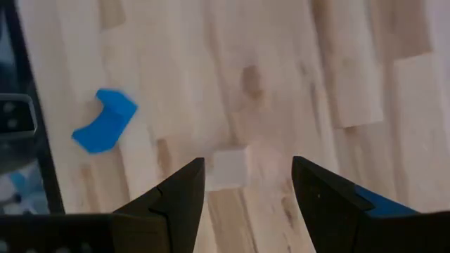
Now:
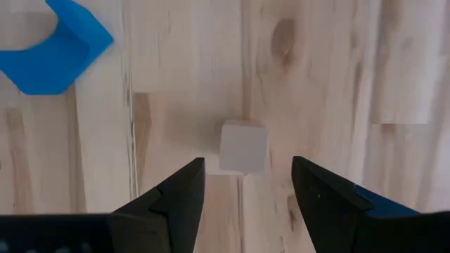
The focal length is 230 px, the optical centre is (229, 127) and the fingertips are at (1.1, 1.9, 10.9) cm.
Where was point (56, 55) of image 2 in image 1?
[105, 125]
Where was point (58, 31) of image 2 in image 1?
[104, 110]
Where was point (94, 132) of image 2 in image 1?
[135, 171]
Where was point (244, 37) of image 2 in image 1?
[221, 86]
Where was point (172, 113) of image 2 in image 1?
[182, 149]
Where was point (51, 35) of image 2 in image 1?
[101, 113]
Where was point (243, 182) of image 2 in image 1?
[243, 191]
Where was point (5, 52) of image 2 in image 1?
[78, 130]
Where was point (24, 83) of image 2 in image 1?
[89, 147]
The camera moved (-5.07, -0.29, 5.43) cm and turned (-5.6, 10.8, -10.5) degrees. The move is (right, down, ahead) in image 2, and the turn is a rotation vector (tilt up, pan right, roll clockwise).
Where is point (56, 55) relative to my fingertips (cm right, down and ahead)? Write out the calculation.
Same point in image 1: (105, 125)
Lens distortion: small
Without the rotation = (105, 125) rotated by (5.6, -10.8, 10.5) degrees = (45, 70)
Shift in y = 70 - 55 = 15 px
Pixels from centre = 70 - 127 = -57 px
Depth = (focal length * move down - pixels from centre * move ahead) / shift = (230 * (-0.29) - (-57) * 5.43) / 15 = (-66.7 - (-309.51)) / 15 = 242.81 / 15 = 16.2 cm
Right of the camera: about -12.4 cm
Down from the camera: about -5.1 cm
Offset = (right, down, depth) - fingertips = (-12.4, -5.1, 16.2) - (1.1, 1.9, 10.9) = (-13.5, -7.0, 5.3) cm
Would the fingertips close on that exact spot? no
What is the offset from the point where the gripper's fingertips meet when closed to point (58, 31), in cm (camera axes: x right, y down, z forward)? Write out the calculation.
Same point in image 1: (104, 110)
Lens distortion: small
Without the rotation = (104, 110) rotated by (5.6, -10.8, 10.5) degrees = (46, 53)
Shift in y = 53 - 31 = 22 px
Pixels from centre = 53 - 127 = -74 px
Depth = (focal length * move down - pixels from centre * move ahead) / shift = (230 * (-0.29) - (-74) * 5.43) / 22 = (-66.7 - (-401.82)) / 22 = 335.12 / 22 = 15.2 cm
Right of the camera: about -11.5 cm
Down from the camera: about -6.4 cm
Offset = (right, down, depth) - fingertips = (-11.5, -6.4, 15.2) - (1.1, 1.9, 10.9) = (-12.6, -8.3, 4.3) cm
Would the fingertips close on that exact spot? no
